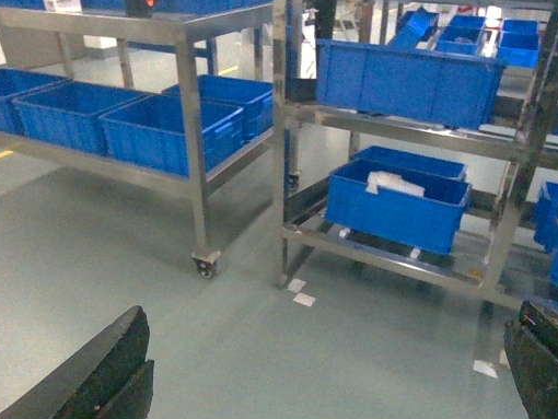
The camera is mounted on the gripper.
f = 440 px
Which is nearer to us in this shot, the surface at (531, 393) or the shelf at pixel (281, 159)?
the surface at (531, 393)
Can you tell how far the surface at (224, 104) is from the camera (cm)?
172 cm
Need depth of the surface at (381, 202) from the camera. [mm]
1372 mm
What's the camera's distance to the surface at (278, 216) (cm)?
142 cm
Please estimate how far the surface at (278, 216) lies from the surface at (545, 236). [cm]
88 cm
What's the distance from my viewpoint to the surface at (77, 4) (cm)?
154 cm
